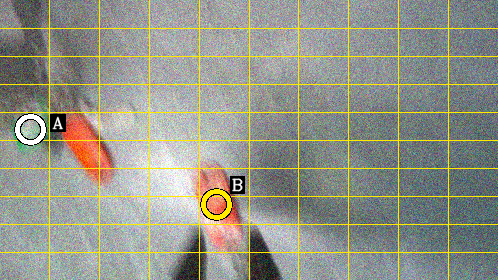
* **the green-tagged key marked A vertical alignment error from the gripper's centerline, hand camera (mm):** 7 up
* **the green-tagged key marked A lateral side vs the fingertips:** left
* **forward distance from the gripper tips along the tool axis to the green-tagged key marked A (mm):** 77
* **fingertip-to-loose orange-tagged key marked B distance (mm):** 44
